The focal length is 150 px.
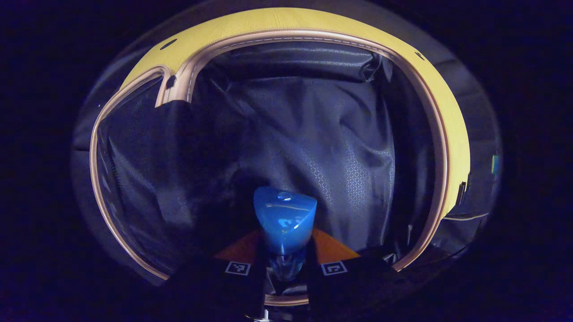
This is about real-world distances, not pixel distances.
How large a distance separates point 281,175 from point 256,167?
0.03m

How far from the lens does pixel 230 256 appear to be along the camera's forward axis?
0.07m

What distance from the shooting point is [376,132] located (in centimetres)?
15.9

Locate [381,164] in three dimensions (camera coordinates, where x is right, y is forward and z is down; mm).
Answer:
(125, 158, 1)

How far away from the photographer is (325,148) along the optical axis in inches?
6.09

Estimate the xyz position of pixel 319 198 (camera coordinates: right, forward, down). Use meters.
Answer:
(0.037, 0.150, 0.043)

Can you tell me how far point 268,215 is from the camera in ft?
0.27

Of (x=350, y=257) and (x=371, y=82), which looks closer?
(x=350, y=257)

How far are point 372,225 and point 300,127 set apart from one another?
18.0 centimetres

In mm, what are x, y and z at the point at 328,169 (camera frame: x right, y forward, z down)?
(47, 154, 7)

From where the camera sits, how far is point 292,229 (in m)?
0.08

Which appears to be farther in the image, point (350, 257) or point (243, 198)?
point (243, 198)

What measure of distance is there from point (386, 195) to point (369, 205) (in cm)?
3.1

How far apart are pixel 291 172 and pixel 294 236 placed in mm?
83

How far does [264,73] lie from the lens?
0.14 m

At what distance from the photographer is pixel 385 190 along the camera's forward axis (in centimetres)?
15.8

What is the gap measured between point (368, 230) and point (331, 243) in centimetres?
11.6

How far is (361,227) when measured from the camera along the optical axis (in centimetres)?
15.8

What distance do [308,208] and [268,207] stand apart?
2.6cm

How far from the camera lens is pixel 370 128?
0.523ft

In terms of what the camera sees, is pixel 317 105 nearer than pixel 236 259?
No
